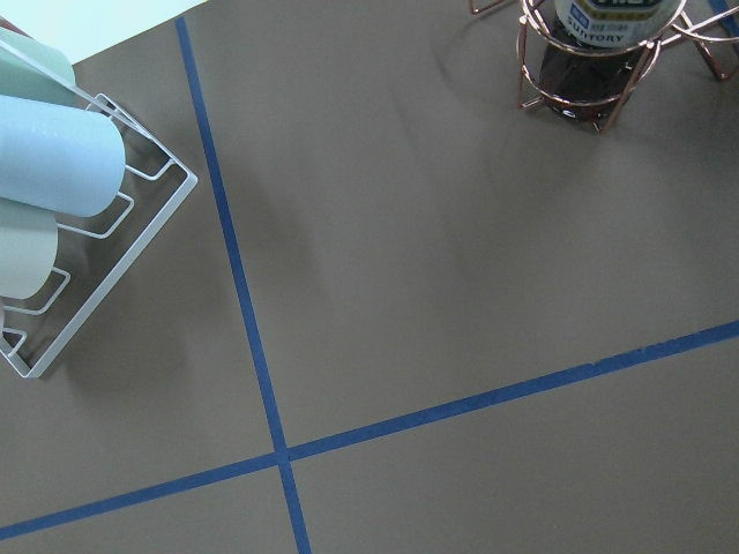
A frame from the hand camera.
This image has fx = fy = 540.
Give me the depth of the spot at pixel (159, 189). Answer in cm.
45.8cm.

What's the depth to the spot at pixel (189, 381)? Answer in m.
0.429m.

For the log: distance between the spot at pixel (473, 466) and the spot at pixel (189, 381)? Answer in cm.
22.8cm.

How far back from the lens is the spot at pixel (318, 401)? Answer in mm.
402mm.

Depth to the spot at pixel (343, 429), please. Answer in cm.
39.5cm.

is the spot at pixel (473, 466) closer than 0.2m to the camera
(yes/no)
No.

